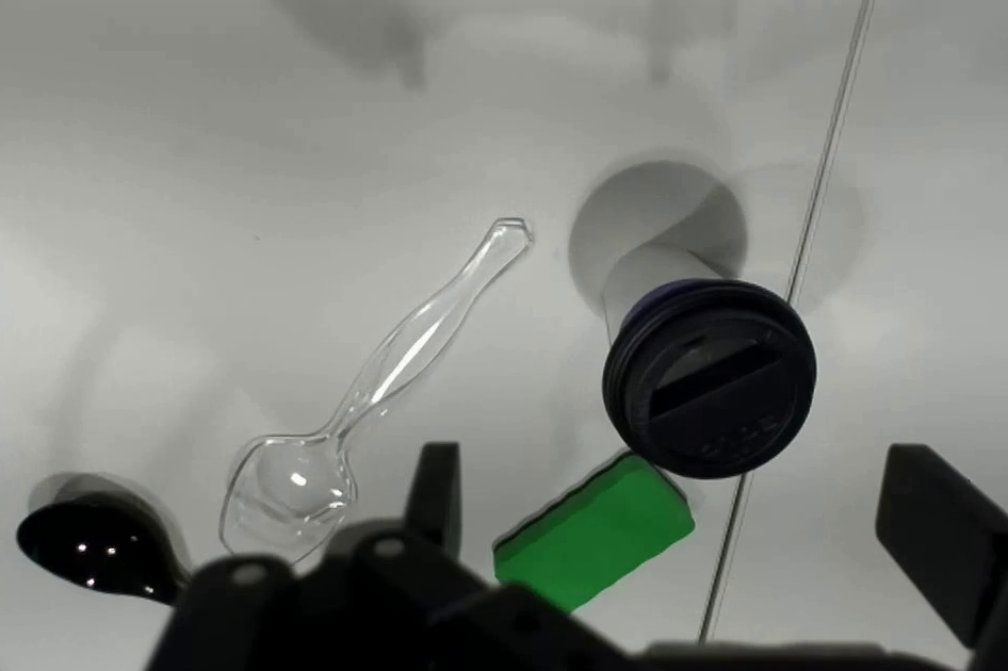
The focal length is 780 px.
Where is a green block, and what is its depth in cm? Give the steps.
Position in the image: (596, 533)
Edges: (562, 496), (620, 578)
Apparent span = sqrt((620 - 562)^2 + (578 - 496)^2) = 100 px
Real span ≈ 5.8 cm
Depth = focal length * real span / apparent span = 780 * 5.8 / 100 = 45.2 cm
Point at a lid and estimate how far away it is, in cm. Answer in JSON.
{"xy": [713, 390], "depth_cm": 27.7}
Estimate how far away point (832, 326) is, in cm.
39.4
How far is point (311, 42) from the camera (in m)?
0.31
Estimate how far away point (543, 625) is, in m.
0.09
